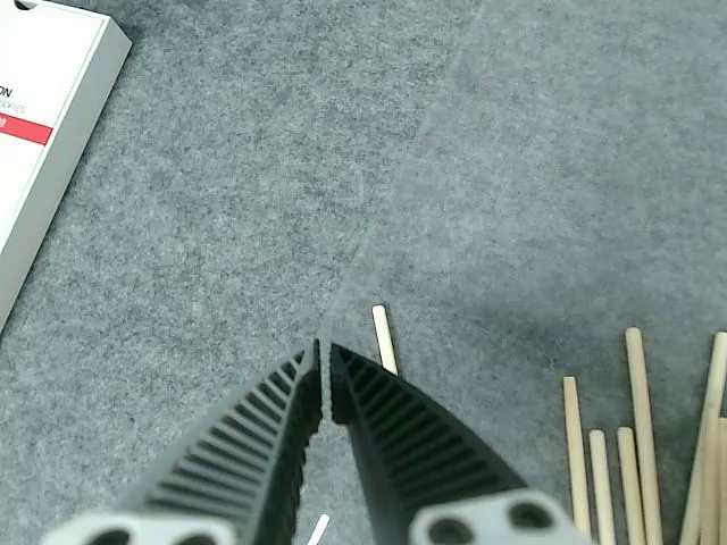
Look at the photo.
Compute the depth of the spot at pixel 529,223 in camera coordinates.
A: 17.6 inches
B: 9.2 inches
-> B
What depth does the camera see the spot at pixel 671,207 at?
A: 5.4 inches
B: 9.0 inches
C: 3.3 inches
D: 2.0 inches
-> B
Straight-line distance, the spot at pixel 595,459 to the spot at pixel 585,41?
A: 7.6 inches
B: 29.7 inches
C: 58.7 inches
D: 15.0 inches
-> A
